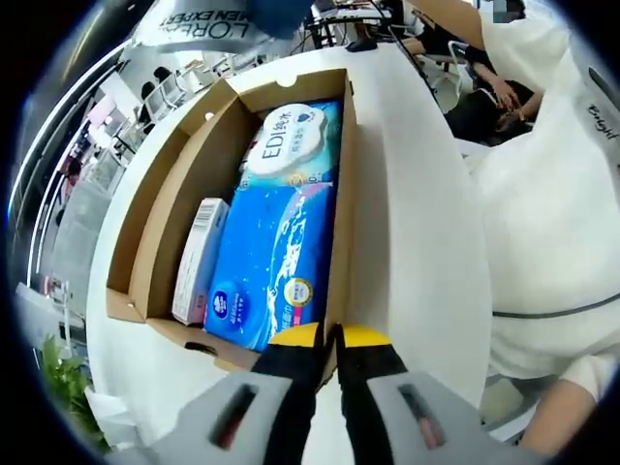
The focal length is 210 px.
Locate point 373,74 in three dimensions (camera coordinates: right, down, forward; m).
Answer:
(0.101, -0.336, 0.320)

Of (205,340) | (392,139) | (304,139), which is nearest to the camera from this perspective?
(205,340)

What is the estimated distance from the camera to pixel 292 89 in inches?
8.21

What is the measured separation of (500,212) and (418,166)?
10.9 cm

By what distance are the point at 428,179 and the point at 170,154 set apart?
395 millimetres

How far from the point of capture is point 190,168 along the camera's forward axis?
0.165 meters

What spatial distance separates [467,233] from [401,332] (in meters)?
0.116

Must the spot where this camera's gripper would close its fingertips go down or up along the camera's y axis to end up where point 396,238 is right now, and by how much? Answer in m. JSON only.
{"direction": "up", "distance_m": 0.047}

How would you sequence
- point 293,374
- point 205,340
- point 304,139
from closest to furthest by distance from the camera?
point 293,374 → point 205,340 → point 304,139

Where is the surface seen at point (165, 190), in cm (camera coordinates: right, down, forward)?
(-21.9, -6.1, 21.1)

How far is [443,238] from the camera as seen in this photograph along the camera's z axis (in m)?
0.174

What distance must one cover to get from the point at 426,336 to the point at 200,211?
0.237 m

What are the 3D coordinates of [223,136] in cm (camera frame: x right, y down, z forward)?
(-12.3, -11.9, 20.3)

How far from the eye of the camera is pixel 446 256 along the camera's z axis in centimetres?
16.7

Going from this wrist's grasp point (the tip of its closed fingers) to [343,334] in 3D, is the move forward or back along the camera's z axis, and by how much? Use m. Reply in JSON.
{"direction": "back", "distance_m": 0.028}

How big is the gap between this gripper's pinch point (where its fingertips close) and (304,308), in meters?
0.011

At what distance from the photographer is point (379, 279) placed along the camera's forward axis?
17.5cm

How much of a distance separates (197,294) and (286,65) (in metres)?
0.638

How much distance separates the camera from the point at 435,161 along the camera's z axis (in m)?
0.208

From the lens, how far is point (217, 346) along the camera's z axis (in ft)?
0.358

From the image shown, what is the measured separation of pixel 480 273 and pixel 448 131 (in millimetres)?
198

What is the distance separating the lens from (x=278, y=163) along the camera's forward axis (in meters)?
0.171

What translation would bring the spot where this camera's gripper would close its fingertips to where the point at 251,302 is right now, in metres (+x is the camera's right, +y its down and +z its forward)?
(-0.049, -0.003, 0.006)

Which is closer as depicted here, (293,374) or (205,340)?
(293,374)

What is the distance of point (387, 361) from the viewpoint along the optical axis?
0.231 ft

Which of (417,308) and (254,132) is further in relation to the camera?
(254,132)

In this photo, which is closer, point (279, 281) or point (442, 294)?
point (279, 281)
